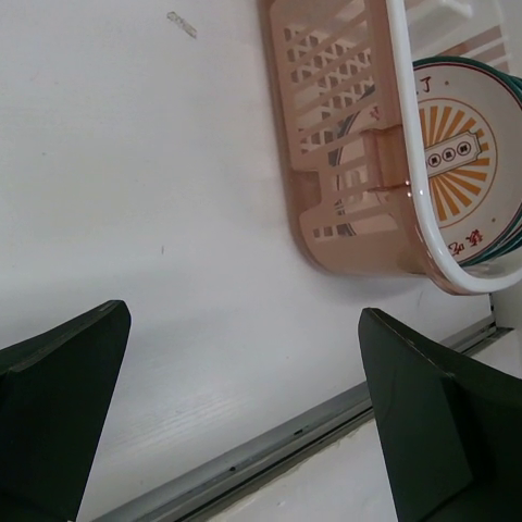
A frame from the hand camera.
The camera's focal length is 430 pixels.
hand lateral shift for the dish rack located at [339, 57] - Right by 0.07 m.
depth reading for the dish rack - 0.35 m.
